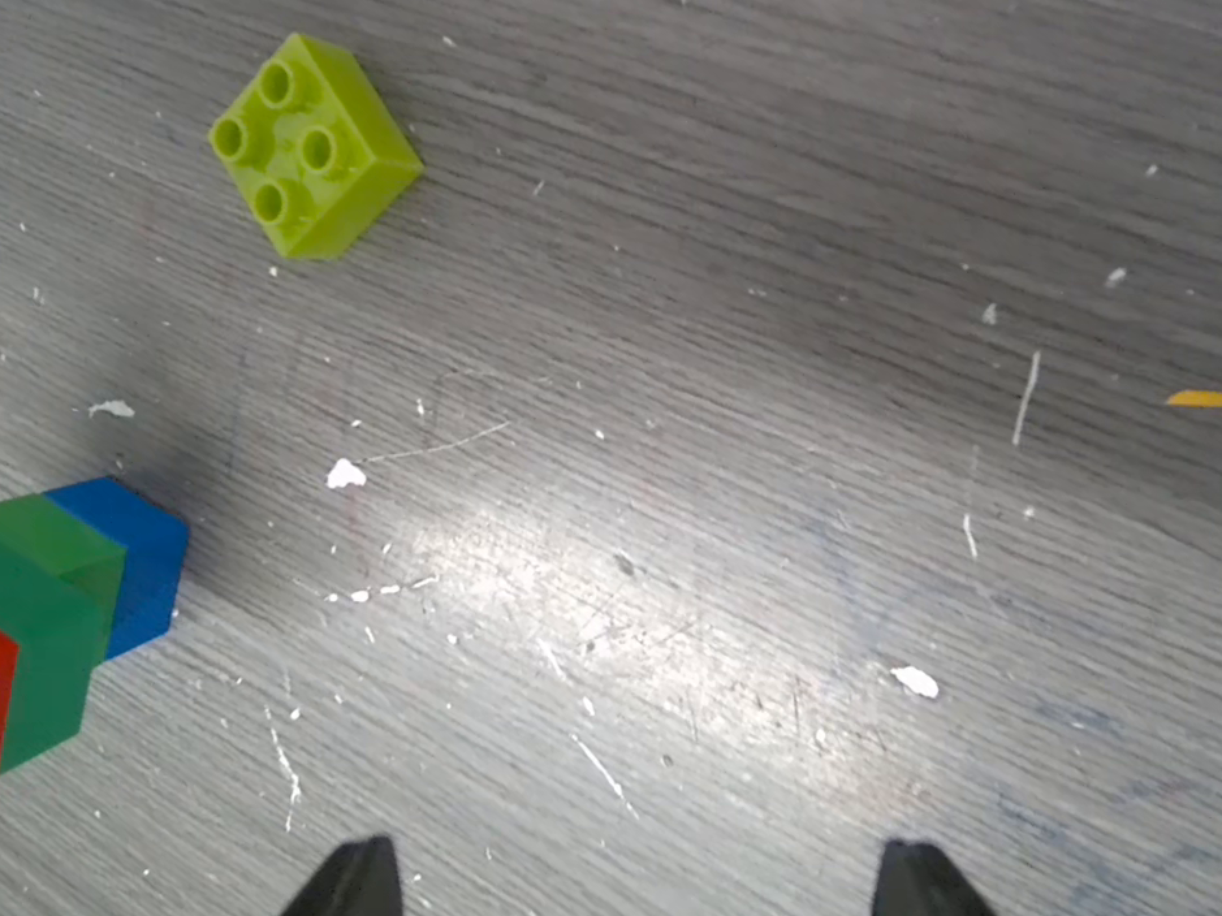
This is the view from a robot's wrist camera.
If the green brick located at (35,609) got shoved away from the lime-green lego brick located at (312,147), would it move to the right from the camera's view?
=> no
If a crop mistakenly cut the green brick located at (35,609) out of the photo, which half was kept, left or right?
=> right
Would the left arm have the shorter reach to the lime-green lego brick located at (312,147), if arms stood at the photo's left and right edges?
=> yes
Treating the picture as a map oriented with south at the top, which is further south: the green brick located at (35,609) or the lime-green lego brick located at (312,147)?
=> the lime-green lego brick
